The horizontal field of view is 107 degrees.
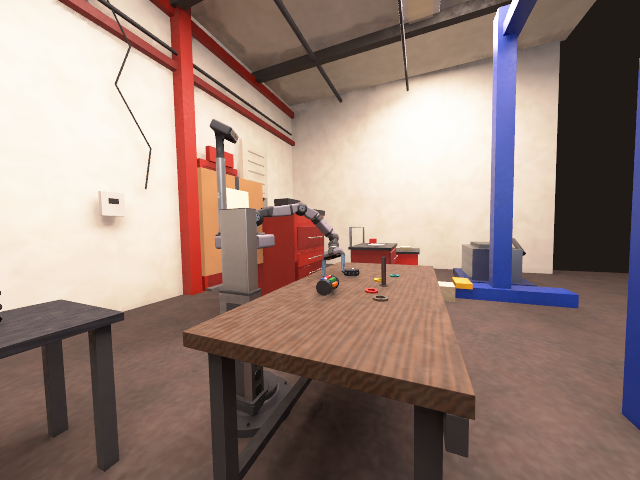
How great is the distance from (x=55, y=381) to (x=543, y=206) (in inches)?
300.39

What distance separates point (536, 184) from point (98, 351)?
7354 mm

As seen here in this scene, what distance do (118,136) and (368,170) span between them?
5373 mm

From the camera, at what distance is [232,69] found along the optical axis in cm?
513.6

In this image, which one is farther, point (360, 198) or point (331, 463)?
point (360, 198)

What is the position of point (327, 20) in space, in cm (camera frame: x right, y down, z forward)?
(13.9, -408.1, 442.2)

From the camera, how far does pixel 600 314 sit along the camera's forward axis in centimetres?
287.1

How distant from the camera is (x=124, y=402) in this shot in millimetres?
1535

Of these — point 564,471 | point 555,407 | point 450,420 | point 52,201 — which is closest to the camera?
point 450,420

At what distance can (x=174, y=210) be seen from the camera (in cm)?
394.2

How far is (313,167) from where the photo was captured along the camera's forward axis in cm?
730.1

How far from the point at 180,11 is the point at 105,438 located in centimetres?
545.1

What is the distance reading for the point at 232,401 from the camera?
816 mm

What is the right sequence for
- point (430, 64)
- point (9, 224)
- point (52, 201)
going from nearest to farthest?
point (9, 224)
point (52, 201)
point (430, 64)

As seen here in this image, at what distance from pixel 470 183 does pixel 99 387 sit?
6.881 meters

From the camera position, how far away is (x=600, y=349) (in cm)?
207.7

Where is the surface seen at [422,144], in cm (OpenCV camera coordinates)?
(262.9, -245.0, 610.0)

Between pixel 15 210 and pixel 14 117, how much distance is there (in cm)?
93.1

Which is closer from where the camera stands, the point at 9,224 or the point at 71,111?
the point at 9,224

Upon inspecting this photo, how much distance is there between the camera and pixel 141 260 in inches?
136.89

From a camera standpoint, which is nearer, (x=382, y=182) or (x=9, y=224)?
(x=9, y=224)

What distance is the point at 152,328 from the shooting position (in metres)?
2.688

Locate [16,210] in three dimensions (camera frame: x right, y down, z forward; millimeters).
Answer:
(-3060, -297, 2398)
